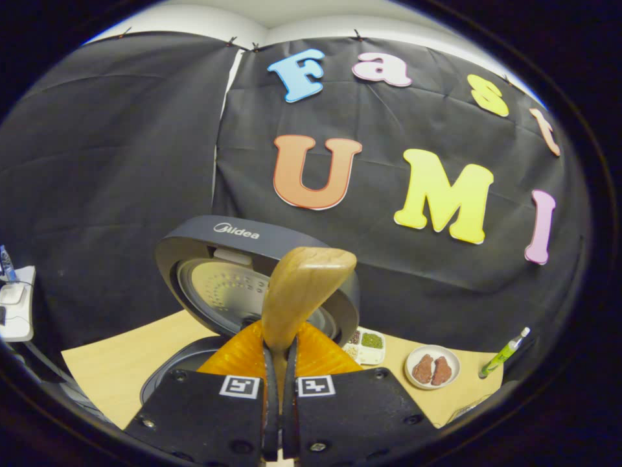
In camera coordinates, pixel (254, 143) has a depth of 72.9 centimetres.
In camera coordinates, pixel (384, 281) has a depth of 69.5 centimetres.
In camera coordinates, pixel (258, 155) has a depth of 73.3 centimetres.
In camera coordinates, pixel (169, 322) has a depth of 44.2 centimetres.
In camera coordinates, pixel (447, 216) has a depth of 60.9 centimetres.
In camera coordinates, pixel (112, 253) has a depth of 66.6 centimetres.
